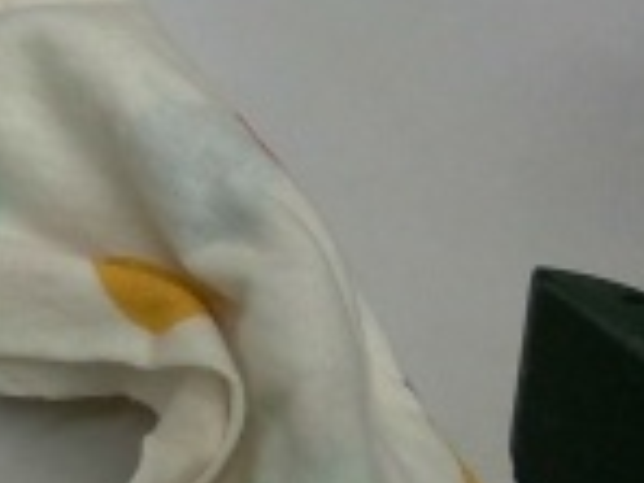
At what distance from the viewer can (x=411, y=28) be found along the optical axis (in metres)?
0.268

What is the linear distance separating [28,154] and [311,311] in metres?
0.060

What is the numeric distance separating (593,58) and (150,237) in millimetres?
184

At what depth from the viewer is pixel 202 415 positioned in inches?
5.47

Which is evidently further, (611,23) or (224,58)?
(611,23)

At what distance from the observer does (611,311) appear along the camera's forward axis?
9.8 centimetres

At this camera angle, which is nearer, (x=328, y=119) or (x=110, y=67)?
(x=110, y=67)

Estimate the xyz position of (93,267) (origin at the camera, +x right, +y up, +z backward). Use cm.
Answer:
(-3.9, -0.4, -15.8)

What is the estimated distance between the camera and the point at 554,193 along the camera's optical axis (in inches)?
10.51

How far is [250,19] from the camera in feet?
0.792

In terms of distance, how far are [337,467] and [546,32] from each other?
19.5 centimetres

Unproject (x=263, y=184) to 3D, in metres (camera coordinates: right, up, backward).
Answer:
(-0.010, 0.009, -0.156)

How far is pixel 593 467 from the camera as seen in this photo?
0.096 m

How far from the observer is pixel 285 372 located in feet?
0.459

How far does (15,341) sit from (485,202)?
13.9 centimetres

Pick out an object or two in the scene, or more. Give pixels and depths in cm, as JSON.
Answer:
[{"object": "cloth", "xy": [102, 137], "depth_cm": 16.3}]

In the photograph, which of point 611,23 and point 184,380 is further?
point 611,23

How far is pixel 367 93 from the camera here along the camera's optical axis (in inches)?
9.84
